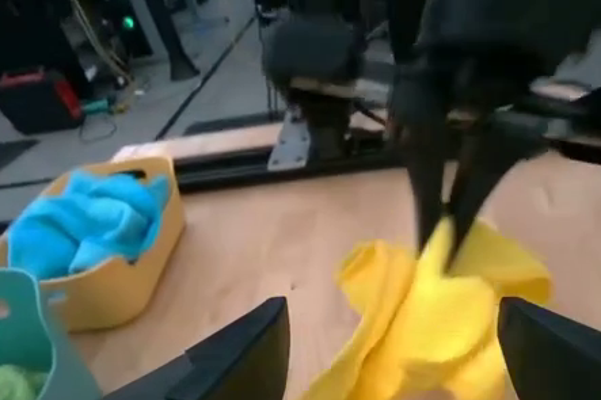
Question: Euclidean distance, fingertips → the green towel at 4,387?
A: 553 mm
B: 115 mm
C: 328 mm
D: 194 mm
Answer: C: 328 mm

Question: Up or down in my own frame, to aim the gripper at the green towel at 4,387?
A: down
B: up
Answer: A: down

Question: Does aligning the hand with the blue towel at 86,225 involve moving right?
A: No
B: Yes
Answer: A: No

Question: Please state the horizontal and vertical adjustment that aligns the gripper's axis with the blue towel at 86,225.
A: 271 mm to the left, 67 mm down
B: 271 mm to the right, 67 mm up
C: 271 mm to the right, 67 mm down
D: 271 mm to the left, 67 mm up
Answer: A: 271 mm to the left, 67 mm down

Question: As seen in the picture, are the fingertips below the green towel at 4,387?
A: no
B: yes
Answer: A: no

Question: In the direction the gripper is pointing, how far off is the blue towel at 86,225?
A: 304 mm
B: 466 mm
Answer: A: 304 mm

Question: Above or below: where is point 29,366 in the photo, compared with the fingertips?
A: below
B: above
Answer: A: below

